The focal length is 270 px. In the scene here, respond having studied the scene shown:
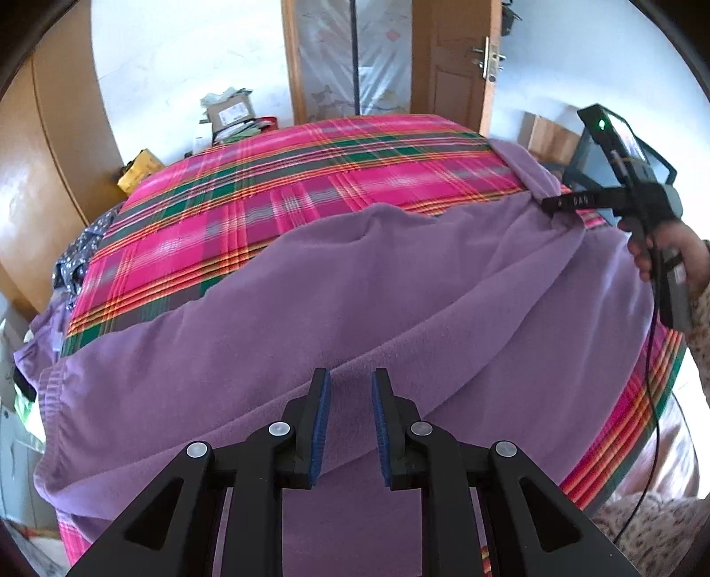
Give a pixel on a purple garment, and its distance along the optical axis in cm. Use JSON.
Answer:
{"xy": [337, 302], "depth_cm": 16.2}

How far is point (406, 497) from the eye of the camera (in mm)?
111

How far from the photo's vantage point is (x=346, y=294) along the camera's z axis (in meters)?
0.164

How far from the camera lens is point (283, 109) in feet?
3.604

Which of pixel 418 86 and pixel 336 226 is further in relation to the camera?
pixel 418 86

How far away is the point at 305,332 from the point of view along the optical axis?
15.5 centimetres

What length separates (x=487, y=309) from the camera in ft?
0.500

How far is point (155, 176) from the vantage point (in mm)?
422

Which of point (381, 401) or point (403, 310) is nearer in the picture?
point (381, 401)

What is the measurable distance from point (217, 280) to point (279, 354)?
0.115 metres

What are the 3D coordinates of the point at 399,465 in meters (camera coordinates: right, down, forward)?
(0.013, 0.045, 0.067)

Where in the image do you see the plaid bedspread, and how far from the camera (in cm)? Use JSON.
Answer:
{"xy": [310, 177], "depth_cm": 32.6}

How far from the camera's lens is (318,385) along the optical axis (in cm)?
10.2

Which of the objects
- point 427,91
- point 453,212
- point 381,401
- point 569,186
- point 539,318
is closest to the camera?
point 381,401

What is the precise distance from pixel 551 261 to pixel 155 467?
319 millimetres

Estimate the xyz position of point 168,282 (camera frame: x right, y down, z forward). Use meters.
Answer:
(-0.180, -0.021, 0.221)

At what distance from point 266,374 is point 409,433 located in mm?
96

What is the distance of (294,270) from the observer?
0.173 metres

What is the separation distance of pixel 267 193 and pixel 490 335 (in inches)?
11.42
